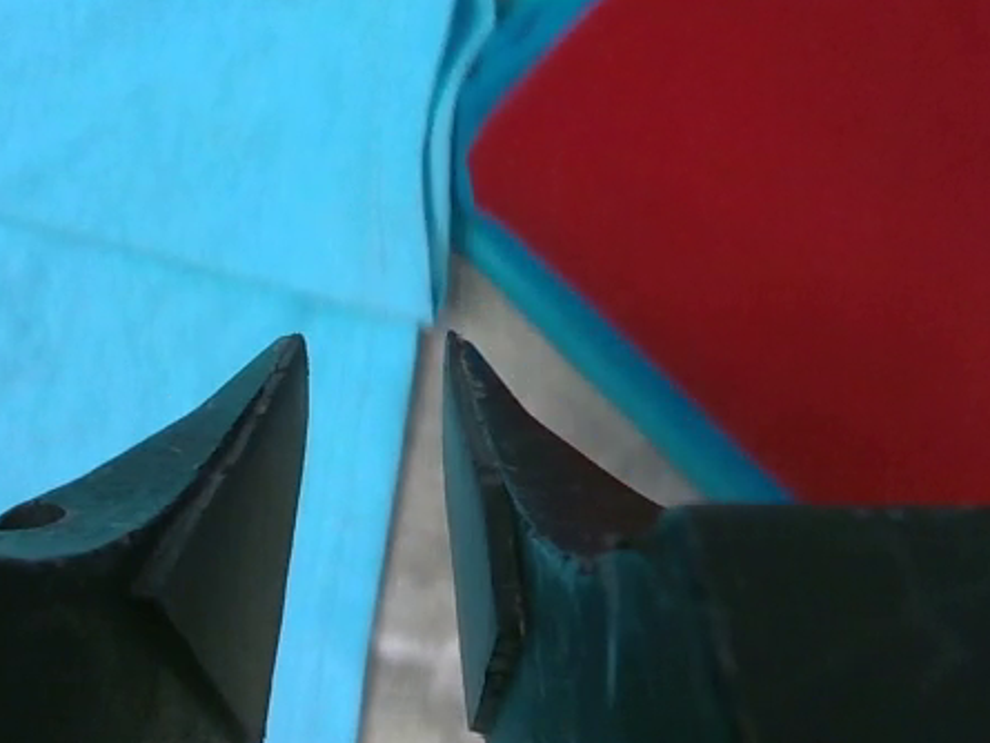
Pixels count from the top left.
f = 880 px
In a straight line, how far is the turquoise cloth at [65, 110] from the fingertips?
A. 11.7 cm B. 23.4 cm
A
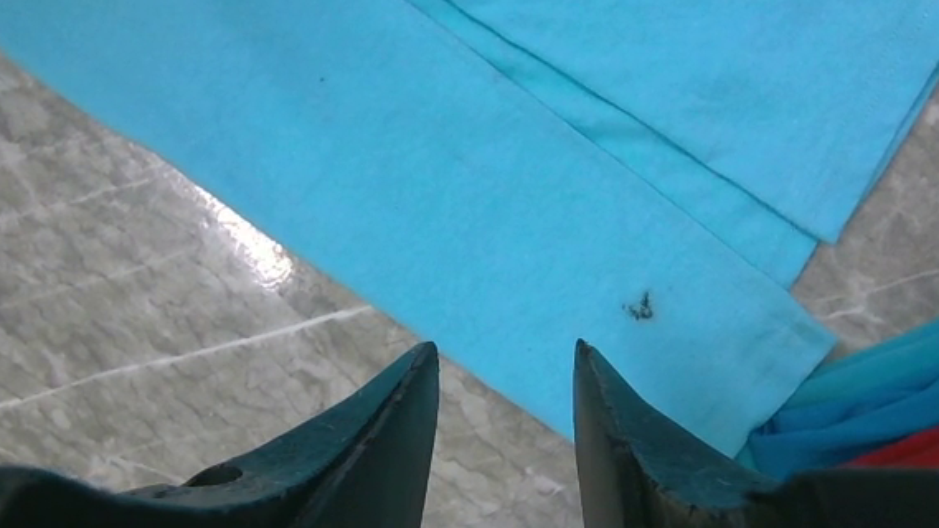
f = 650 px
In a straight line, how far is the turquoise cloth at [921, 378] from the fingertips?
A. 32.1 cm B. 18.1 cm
B
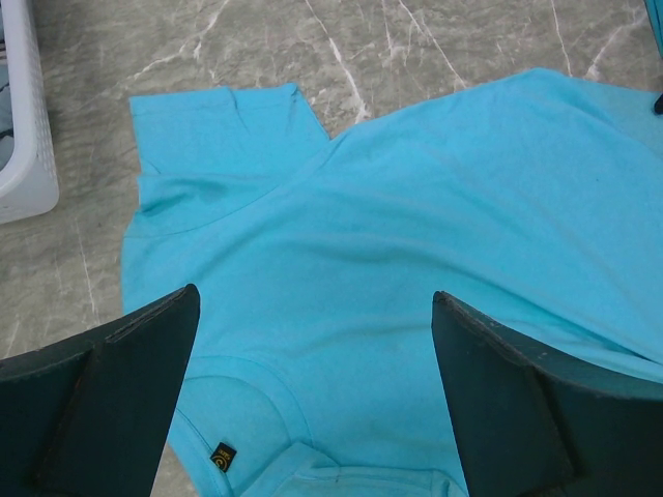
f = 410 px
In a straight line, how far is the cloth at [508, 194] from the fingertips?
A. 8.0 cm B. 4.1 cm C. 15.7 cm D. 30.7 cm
D
